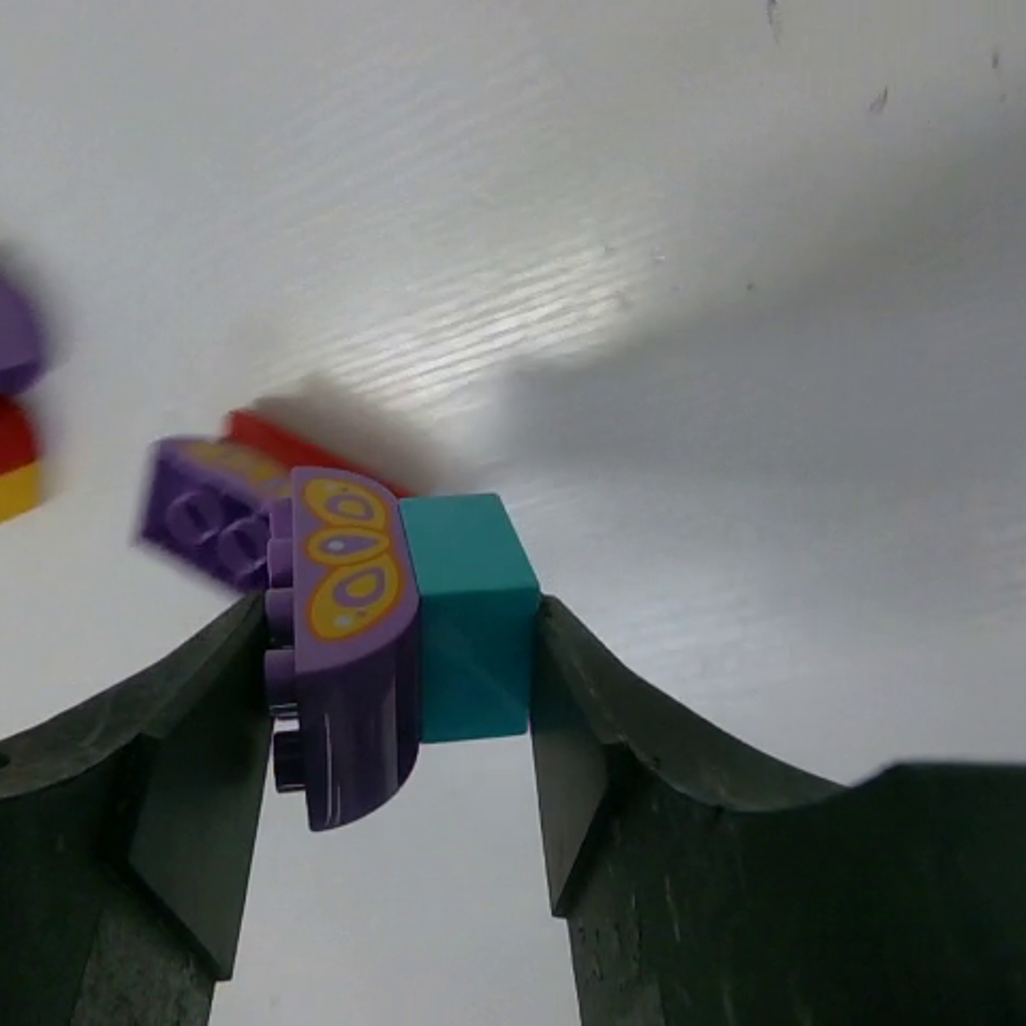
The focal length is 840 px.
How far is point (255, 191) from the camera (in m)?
0.23
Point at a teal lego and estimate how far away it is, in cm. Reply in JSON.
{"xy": [475, 578], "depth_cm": 13.1}
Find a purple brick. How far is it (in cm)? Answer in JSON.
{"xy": [343, 663], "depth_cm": 11.4}
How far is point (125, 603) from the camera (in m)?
0.30
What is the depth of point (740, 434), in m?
0.20
